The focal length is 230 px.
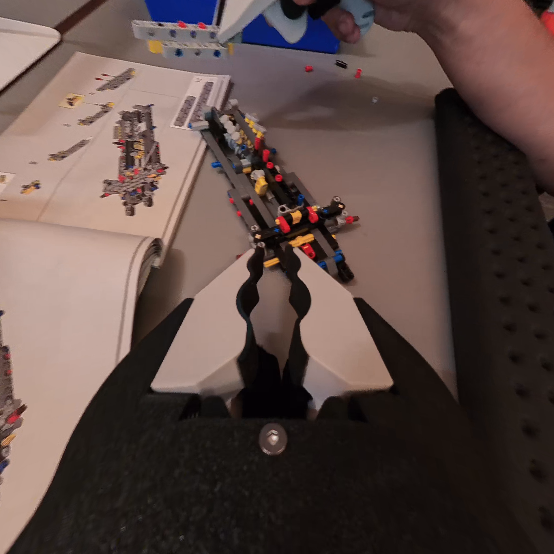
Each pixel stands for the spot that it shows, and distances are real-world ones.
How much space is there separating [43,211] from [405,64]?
19.75 inches

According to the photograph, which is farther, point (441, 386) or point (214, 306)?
point (214, 306)

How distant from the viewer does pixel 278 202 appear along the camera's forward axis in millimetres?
207

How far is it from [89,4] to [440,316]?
24.71 inches

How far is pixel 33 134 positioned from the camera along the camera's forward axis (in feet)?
0.760

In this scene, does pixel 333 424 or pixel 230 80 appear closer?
pixel 333 424

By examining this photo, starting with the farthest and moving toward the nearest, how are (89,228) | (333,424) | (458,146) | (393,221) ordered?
(458,146), (393,221), (89,228), (333,424)

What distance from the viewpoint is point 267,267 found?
0.199m

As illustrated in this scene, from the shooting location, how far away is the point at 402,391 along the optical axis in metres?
0.063

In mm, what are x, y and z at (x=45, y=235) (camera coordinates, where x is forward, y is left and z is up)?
(170, 169, 31)

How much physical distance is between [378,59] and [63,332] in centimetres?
51.2

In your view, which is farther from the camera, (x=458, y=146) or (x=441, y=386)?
(x=458, y=146)

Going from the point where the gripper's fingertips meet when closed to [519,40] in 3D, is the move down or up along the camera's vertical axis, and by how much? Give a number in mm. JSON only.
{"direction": "up", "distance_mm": 209}

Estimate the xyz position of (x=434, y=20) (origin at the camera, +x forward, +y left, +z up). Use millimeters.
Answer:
(223, -152, 246)

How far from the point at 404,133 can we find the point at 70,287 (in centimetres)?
37.4

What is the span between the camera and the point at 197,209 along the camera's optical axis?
0.217 meters

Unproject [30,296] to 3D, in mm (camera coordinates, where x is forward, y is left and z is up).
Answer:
(156, 166, -13)

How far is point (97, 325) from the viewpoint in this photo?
0.148 meters

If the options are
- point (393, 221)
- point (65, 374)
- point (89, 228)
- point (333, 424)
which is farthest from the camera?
point (393, 221)

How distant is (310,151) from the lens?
0.261 metres

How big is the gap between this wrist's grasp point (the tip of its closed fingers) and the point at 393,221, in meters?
0.144

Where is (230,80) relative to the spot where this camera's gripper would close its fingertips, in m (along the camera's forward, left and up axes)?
(0.149, 0.060, 0.240)

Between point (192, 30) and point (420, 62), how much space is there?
14.49 inches

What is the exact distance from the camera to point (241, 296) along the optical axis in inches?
3.85

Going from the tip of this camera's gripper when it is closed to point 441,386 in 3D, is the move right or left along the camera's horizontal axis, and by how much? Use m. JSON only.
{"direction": "right", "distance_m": 0.045}

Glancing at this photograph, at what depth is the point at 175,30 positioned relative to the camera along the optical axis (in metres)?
0.181

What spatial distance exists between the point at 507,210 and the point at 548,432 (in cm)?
18.4
